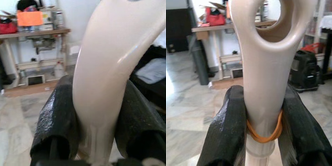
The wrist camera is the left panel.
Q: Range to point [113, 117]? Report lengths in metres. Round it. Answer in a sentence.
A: The distance between the lens and point [113, 117] is 0.07 m.
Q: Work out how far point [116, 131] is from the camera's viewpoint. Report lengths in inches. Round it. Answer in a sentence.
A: The depth of point [116, 131] is 3 in.
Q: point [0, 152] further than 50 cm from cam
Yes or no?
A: yes
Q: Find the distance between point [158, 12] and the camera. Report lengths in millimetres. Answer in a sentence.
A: Measured from the camera, point [158, 12] is 79 mm away.
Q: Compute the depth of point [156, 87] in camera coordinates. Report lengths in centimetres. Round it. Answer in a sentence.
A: The depth of point [156, 87] is 89 cm.
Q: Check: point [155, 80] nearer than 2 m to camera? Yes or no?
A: yes
